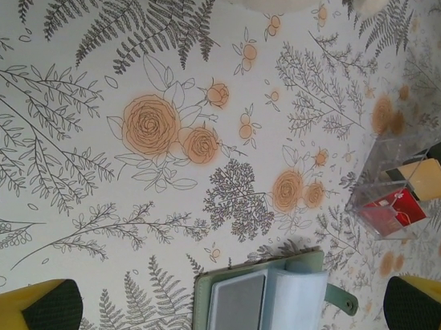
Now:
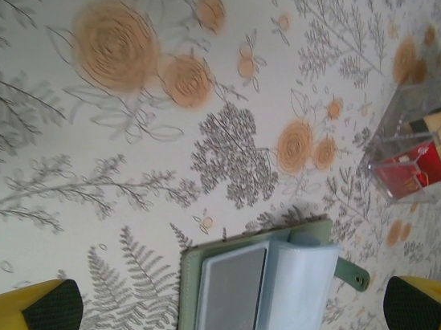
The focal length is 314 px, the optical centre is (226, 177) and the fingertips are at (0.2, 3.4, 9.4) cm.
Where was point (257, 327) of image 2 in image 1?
out of view
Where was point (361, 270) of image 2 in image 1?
[351, 296]
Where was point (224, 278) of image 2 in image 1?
[229, 300]
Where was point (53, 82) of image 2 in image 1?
[108, 152]
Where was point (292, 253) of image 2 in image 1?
[287, 279]
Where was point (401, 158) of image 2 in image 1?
[381, 202]
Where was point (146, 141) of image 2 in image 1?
[170, 190]
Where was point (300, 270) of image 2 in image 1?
[294, 294]
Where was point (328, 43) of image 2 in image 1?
[313, 107]
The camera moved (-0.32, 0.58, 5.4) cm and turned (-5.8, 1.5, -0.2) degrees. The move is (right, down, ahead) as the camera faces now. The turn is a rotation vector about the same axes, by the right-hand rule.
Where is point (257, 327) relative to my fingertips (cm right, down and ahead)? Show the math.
Match in image 1: out of view, so can't triangulate
Estimated depth: about 26.0 cm
Right of the camera = (x - centre x) * depth / focal length = (257 - 226) * 26.0 / 314 = 2.6 cm
Down from the camera = (y - centre y) * depth / focal length = (327 - 177) * 26.0 / 314 = 12.4 cm
Offset = (right, down, depth) - fingertips = (2.6, 12.4, 26.0) - (0.2, 3.4, 9.4) = (2.4, 9.0, 16.6) cm
Would the fingertips close on that exact spot? no
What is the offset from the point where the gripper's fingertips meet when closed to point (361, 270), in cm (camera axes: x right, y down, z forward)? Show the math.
Match in image 1: (351, 296)
Lens distortion: small
Corrected for the turn = (351, 296) rotated by (5.8, -1.5, 0.2) degrees = (337, 260)
Shift in x = 337 - 361 = -24 px
Pixels from centre = 337 - 226 = 111 px
Depth = (focal length * move right - pixels from centre * move ahead) / shift = (314 * (-0.32) - 111 * 5.4) / (-24) = (-100.48 - 599.4) / (-24) = -699.88 / (-24) = 29.2 cm
Right of the camera = (x - centre x) * depth / focal length = (361 - 226) * 29.2 / 314 = 12.6 cm
Down from the camera = (y - centre y) * depth / focal length = (270 - 177) * 29.2 / 314 = 8.6 cm
Offset = (right, down, depth) - fingertips = (12.6, 8.6, 29.2) - (0.2, 3.4, 9.4) = (12.4, 5.2, 19.8) cm
Would the fingertips close on that exact spot? no
